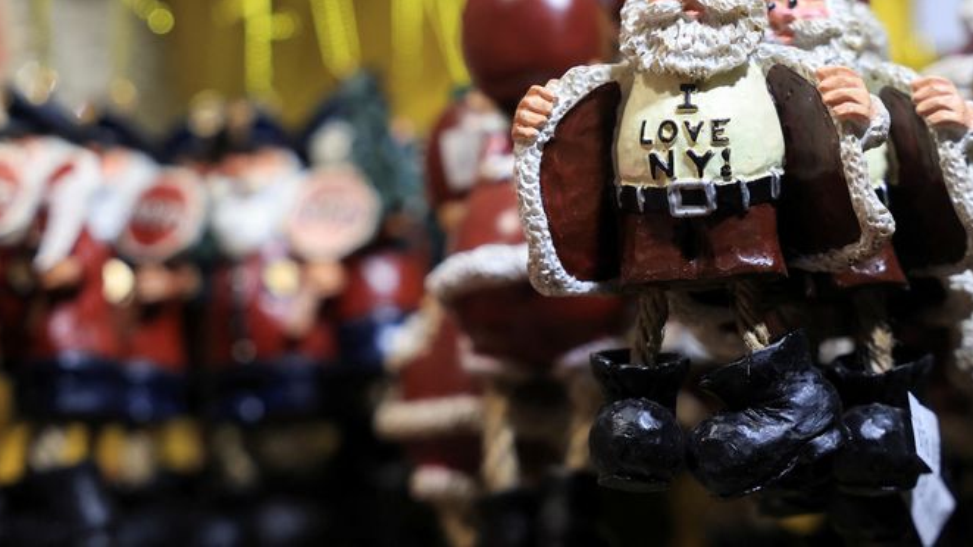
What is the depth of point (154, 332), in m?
0.683
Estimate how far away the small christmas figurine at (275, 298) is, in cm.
68.6
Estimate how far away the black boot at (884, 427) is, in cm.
47.1
